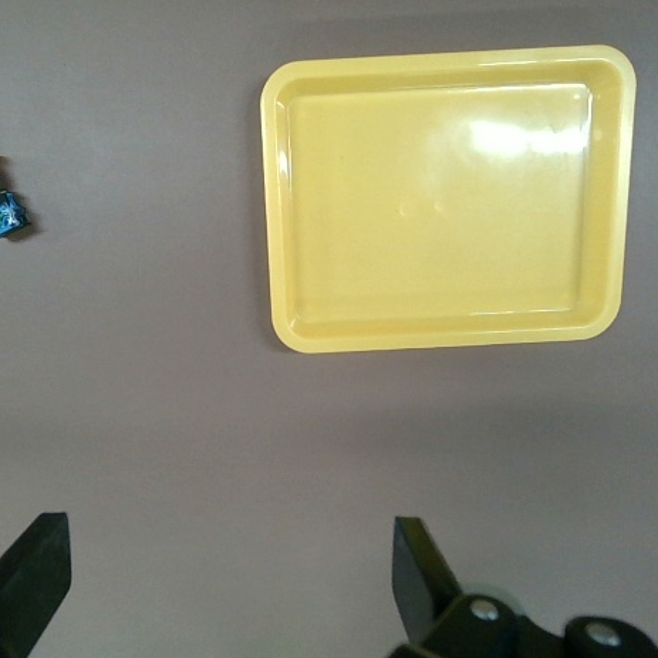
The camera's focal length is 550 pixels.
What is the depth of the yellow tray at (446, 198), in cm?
51.0
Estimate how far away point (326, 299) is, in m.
0.55
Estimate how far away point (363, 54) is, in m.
0.51
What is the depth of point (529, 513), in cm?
59.3
